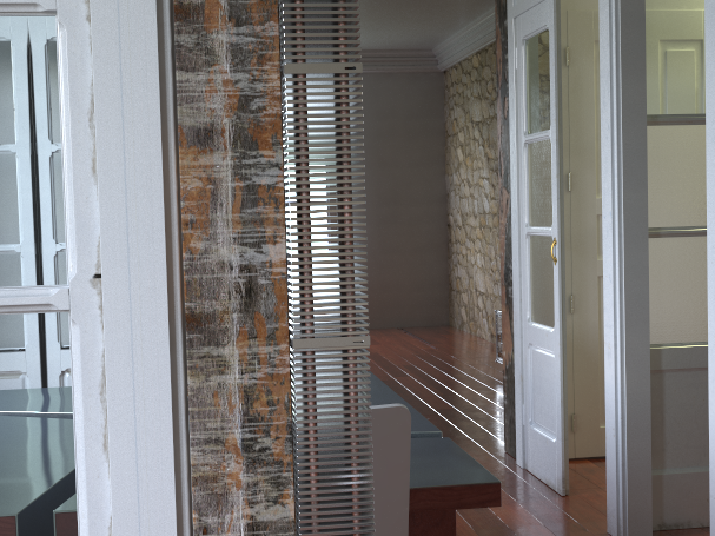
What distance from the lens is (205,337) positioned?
4.98ft

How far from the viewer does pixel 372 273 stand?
1141 cm

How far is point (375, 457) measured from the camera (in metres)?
1.95

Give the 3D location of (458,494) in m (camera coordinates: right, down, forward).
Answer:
(0.23, 0.51, 2.35)

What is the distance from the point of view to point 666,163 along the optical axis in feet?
13.3

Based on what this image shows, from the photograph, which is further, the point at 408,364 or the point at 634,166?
the point at 408,364

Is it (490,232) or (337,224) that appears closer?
(337,224)

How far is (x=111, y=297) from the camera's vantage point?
151 cm

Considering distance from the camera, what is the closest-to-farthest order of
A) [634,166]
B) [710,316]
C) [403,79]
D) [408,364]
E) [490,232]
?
[710,316] < [634,166] < [408,364] < [490,232] < [403,79]

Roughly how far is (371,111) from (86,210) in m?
9.97

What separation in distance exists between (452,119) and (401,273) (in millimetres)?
1762

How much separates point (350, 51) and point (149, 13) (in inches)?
11.6

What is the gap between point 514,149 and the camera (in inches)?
200

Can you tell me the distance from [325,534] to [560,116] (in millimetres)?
3314

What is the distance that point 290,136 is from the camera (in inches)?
61.3

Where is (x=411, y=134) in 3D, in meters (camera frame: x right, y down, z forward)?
(0.59, -1.45, 11.41)

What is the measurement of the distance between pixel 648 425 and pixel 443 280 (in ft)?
24.9

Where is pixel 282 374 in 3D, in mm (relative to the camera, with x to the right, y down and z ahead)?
(-112, 157, 1540)

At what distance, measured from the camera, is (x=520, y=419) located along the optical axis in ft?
16.8

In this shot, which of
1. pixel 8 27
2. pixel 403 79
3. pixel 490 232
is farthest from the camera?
pixel 403 79

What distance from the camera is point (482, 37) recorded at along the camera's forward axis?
31.6 feet

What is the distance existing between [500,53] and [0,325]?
4.18 meters
